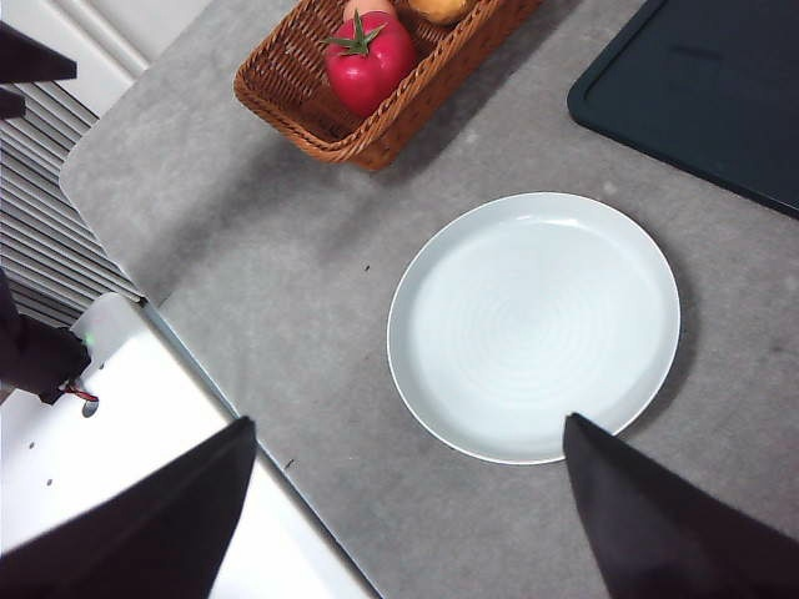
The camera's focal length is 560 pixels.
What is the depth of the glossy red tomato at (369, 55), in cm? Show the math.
Physical size ≈ 7.4 cm
Edges: (334, 91), (400, 25)
Size in the image = √((400 − 334)² + (91 − 25)²) = 93 px
Distance from the camera = focal length × physical size / size in the image = 560 × 7.4 / 93 = 44.6 cm
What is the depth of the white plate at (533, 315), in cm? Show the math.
Physical size ≈ 18.3 cm
Edges: (399, 389), (667, 264)
Size in the image = √((667 − 399)² + (389 − 264)²) = 296 px
Distance from the camera = focal length × physical size / size in the image = 560 × 18.3 / 296 = 34.6 cm
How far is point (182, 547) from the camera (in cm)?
9.1
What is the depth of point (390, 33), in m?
0.447
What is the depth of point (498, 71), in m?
0.479
